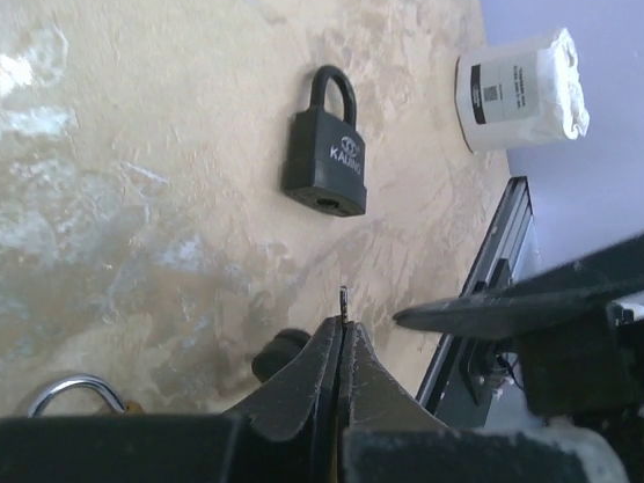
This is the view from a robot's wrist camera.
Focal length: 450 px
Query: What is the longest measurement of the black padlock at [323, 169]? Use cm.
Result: approximately 8.6 centimeters
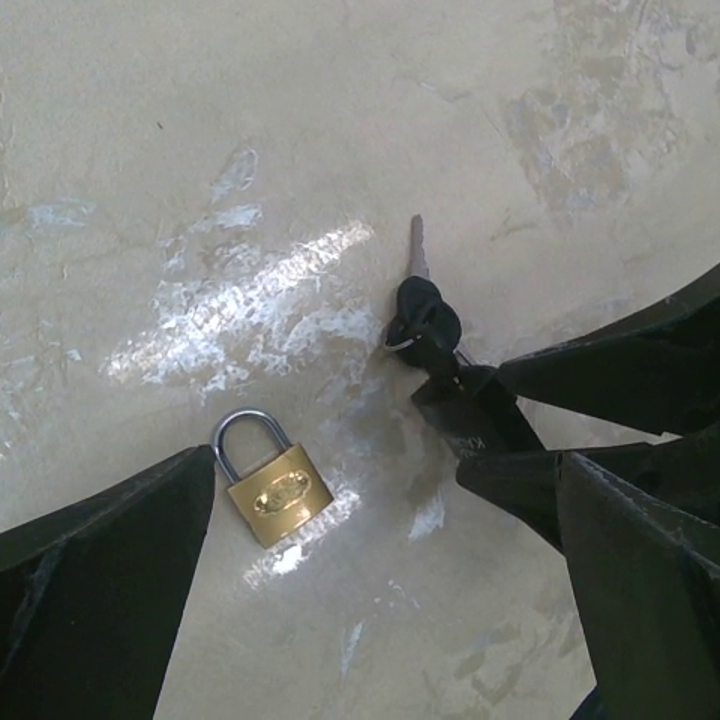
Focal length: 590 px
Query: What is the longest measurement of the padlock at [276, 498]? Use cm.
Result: approximately 5.7 centimeters
